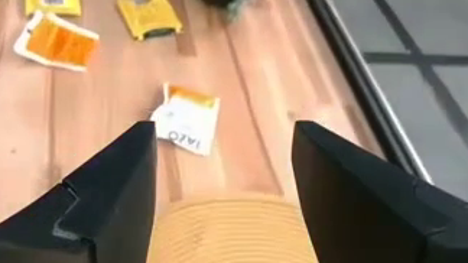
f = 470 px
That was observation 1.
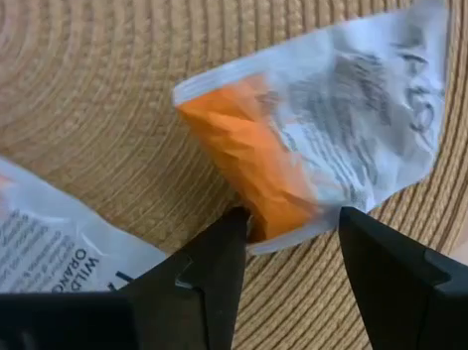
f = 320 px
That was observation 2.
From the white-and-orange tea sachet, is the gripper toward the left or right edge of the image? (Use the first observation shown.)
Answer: right
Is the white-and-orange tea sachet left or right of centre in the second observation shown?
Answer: right
